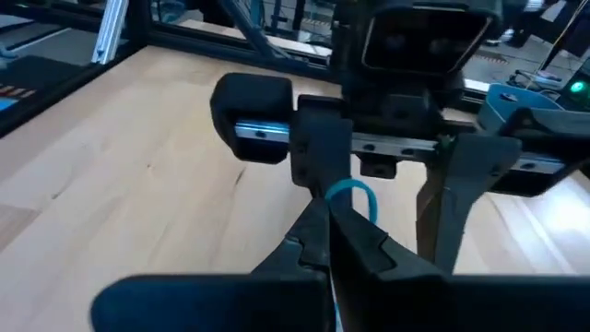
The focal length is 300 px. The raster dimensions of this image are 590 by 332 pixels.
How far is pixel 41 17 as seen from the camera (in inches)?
19.86

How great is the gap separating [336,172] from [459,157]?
58 mm

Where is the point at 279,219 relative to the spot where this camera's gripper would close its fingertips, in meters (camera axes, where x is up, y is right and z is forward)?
(-0.030, -0.025, 0.165)

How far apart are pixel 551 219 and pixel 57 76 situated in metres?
0.623

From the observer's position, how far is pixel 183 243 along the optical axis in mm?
239

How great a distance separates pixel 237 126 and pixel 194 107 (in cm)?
25.8

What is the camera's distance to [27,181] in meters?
0.254

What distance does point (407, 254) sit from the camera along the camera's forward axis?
0.218ft

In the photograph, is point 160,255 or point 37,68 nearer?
point 160,255

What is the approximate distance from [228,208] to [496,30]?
9.04 inches

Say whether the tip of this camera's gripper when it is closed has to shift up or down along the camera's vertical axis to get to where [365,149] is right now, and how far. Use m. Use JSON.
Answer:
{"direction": "up", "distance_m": 0.027}

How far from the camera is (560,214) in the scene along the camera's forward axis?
354 mm

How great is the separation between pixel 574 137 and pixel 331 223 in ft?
0.446

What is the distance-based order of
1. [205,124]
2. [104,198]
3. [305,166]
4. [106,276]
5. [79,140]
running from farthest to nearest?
[205,124]
[79,140]
[104,198]
[106,276]
[305,166]

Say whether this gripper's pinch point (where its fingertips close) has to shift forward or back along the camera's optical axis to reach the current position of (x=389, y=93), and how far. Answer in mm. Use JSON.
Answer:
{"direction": "forward", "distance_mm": 44}

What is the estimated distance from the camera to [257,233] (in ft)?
0.852

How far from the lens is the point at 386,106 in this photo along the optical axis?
156 millimetres

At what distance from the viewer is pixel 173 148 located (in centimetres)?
32.2

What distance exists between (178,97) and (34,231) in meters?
0.233

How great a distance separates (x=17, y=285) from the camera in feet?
0.630

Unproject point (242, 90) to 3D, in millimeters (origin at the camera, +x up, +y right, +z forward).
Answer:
(39, -27, 156)

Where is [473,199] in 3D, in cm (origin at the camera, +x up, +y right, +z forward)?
(-1.6, 8.4, 14.2)

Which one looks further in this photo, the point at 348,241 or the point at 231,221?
the point at 231,221

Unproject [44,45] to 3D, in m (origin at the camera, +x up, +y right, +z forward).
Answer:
(0.178, -0.370, 0.440)

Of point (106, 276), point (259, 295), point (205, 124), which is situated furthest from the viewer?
point (205, 124)

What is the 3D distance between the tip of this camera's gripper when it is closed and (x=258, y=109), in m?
0.072

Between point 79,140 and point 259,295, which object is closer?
point 259,295
